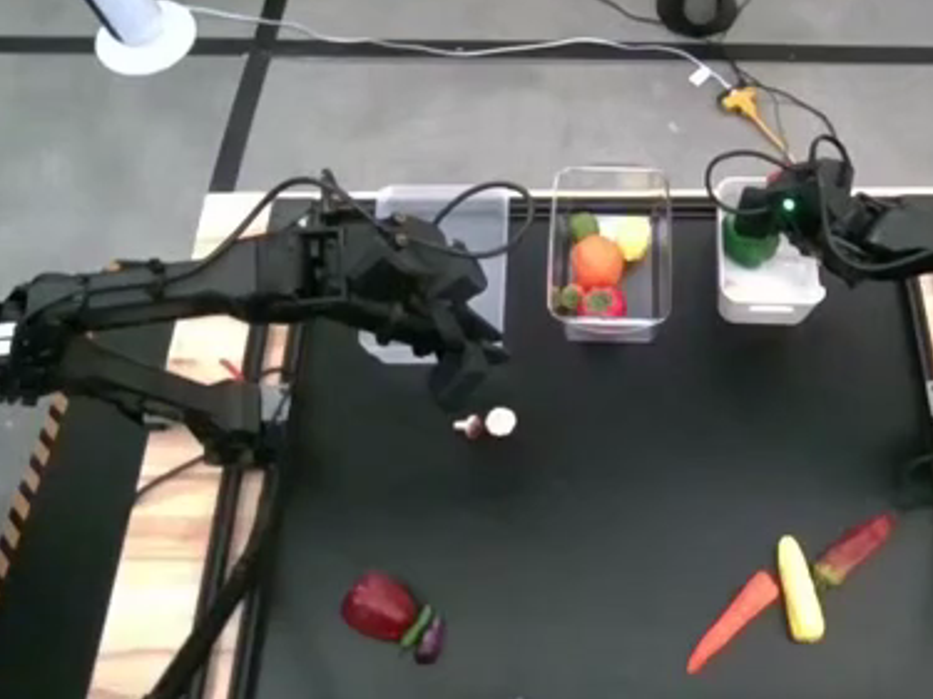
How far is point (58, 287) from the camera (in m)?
0.652
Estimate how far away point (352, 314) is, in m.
0.716
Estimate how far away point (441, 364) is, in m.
0.747
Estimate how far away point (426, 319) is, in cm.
75.7
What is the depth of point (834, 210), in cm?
86.1
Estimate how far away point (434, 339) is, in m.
0.771
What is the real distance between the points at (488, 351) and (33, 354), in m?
0.393
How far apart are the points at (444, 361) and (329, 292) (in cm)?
12.8
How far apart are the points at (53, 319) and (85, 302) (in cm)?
2.7
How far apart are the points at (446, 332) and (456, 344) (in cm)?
3.6
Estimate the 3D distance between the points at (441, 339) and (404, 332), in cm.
3.9
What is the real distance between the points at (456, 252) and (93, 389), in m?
0.376
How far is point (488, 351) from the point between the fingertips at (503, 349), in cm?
4.5
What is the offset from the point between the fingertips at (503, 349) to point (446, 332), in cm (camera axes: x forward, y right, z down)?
-8.1, -4.7, -2.0
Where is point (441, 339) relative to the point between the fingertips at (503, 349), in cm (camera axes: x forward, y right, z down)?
-8.3, -5.2, -1.3
